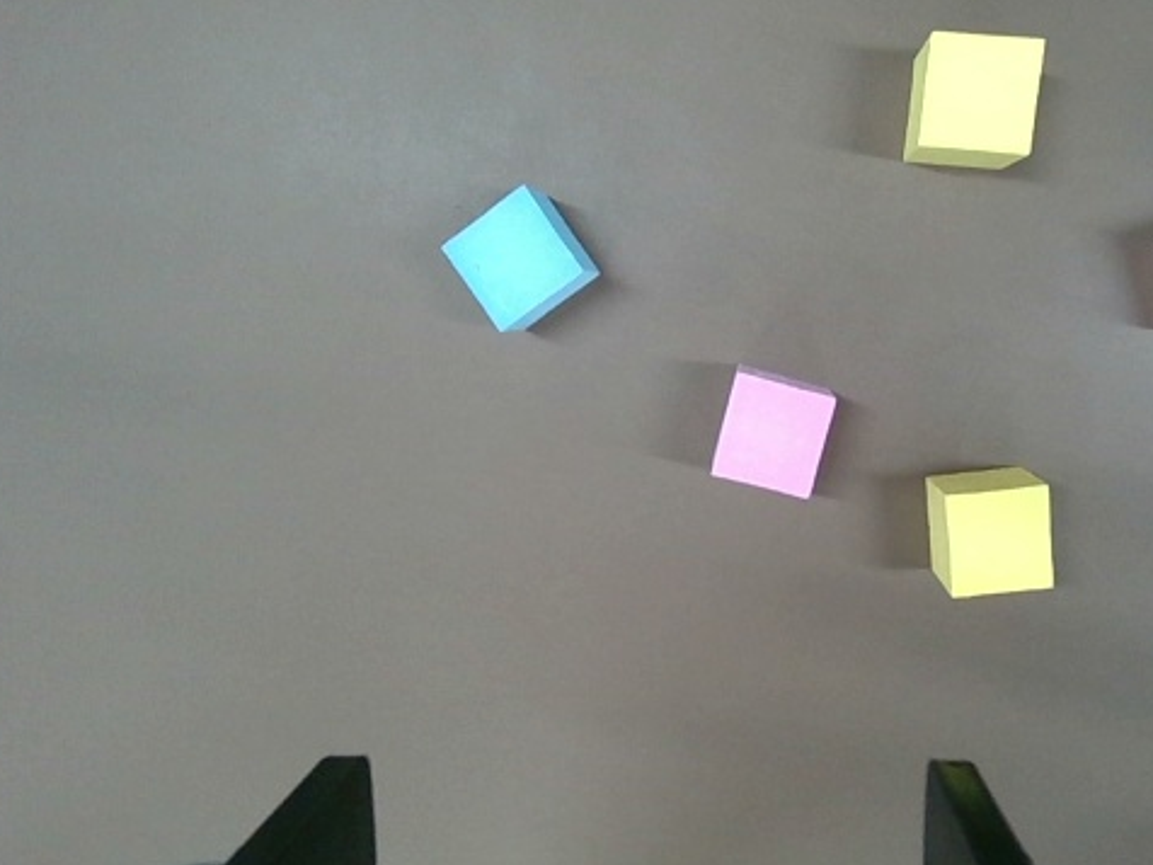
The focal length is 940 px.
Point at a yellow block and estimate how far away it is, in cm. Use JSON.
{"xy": [977, 83], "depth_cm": 50.3}
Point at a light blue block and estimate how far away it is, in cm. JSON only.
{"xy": [519, 255], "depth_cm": 53.3}
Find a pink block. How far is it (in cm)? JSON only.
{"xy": [778, 417], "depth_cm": 54.3}
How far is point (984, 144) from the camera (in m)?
0.508
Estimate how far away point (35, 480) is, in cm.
63.6
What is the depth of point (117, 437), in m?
0.627
